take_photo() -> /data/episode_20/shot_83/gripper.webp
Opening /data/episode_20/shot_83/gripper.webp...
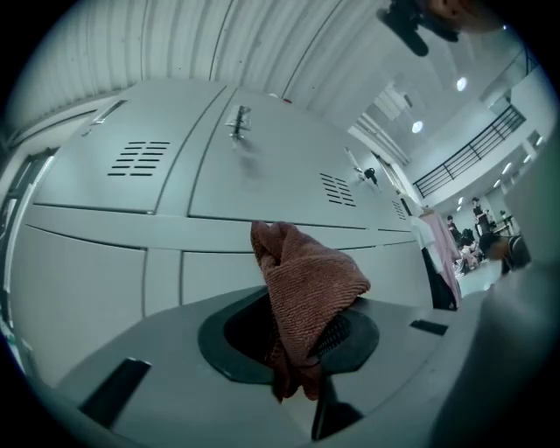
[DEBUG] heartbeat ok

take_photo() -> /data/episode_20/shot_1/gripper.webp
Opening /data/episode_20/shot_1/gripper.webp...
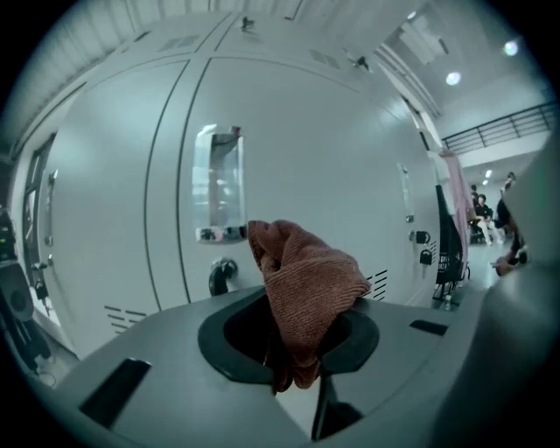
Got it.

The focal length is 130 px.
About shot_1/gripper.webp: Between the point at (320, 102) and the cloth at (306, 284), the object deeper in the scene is the point at (320, 102).
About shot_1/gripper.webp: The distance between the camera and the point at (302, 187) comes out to 120 mm.
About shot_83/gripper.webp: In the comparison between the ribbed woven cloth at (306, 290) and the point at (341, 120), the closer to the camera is the ribbed woven cloth at (306, 290).
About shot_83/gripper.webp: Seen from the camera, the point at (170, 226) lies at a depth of 93 mm.
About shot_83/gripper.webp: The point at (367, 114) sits 2807 mm from the camera.
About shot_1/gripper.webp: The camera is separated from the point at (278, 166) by 114 mm.
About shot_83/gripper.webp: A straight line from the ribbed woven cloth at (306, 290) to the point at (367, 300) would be 39 mm long.
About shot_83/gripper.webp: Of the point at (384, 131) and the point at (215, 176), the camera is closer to the point at (215, 176).
